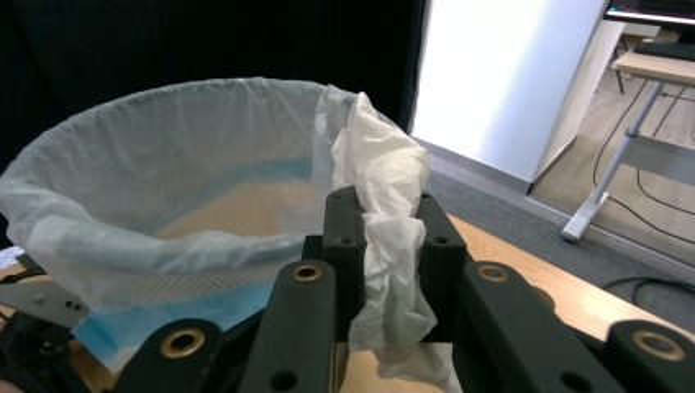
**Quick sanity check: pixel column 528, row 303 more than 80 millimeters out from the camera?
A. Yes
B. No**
B

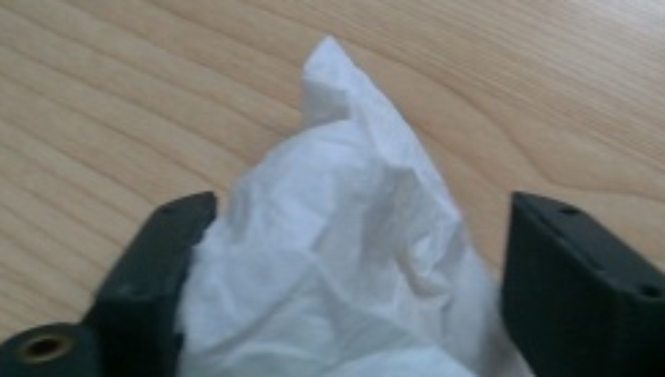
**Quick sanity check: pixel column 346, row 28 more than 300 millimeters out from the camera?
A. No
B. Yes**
A

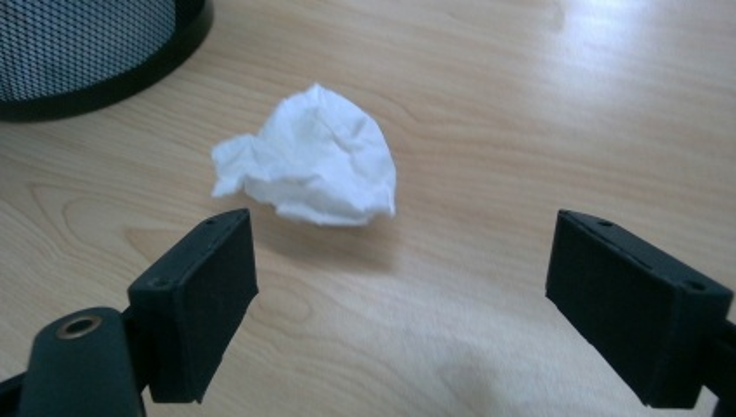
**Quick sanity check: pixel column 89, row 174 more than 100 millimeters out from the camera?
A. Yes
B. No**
A

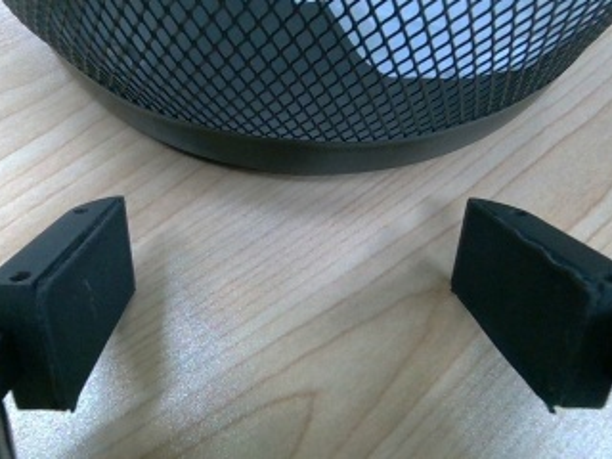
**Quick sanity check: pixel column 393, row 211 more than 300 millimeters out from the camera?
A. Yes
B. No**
B

